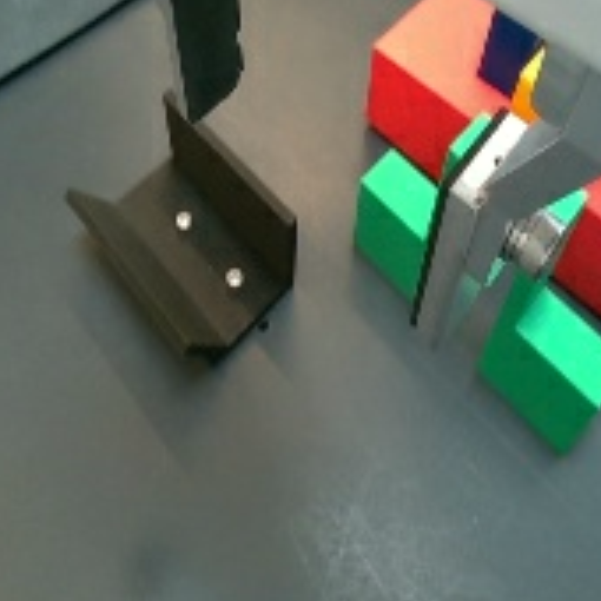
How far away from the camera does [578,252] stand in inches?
13.39

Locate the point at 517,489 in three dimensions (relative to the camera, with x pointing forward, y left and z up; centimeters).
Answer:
(30.5, -11.9, -7.8)

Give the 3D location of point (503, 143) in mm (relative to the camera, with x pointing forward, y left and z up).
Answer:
(107, -39, 23)

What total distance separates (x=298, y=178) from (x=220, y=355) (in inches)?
4.84

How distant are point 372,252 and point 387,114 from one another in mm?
89

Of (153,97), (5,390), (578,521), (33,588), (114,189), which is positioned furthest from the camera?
(153,97)

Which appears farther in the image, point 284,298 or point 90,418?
point 284,298

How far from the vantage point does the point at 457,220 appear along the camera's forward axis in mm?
112

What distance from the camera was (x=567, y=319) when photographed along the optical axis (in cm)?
29.8

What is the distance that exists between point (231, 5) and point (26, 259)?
0.266 m

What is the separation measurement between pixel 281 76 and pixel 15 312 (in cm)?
24.1

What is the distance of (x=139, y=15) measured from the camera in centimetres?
47.7

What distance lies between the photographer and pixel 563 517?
299mm

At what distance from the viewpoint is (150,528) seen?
0.289m

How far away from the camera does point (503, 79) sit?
1.177ft

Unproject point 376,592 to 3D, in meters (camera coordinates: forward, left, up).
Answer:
(0.279, -0.038, -0.111)

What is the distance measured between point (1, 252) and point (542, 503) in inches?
13.98

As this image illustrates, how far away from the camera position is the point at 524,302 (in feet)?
0.939

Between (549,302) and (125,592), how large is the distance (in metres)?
0.251

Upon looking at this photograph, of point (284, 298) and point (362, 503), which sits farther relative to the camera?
point (284, 298)

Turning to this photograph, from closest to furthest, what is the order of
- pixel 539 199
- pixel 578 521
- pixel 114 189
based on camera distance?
pixel 539 199 < pixel 578 521 < pixel 114 189

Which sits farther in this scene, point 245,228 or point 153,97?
point 153,97

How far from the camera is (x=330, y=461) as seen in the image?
0.308 metres
